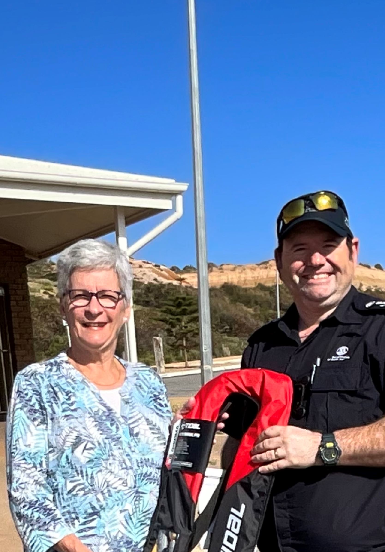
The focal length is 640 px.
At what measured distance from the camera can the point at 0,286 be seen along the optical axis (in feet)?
36.4

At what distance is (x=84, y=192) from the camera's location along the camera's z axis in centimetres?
737

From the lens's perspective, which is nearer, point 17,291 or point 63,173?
point 63,173

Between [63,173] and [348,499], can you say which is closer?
[348,499]

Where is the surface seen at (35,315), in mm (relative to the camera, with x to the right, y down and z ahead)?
(-8624, 2180, 35188)

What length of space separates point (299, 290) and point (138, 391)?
68cm

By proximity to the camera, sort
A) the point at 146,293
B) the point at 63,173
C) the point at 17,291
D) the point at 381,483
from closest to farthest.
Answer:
the point at 381,483, the point at 63,173, the point at 17,291, the point at 146,293

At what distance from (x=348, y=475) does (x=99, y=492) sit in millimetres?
800

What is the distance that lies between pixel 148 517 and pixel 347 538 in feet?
2.16

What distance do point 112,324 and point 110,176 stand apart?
17.8 feet

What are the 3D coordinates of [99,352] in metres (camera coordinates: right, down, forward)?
(-0.33, 0.27, 2.26)

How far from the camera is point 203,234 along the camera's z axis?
928cm

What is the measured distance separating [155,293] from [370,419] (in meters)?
49.6

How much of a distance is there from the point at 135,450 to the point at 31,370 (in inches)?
17.4

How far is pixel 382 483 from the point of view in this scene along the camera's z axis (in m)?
2.00

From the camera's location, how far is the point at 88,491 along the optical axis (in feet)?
6.74

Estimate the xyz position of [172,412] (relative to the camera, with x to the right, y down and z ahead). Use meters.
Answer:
(-0.08, 0.51, 2.41)

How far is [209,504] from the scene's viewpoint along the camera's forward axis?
2.17 m

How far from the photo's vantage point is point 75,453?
2.06 meters

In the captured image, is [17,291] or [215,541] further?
[17,291]

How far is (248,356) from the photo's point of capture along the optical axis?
244 centimetres

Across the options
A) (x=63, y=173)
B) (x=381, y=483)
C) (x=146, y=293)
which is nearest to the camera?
(x=381, y=483)

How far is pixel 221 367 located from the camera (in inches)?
945
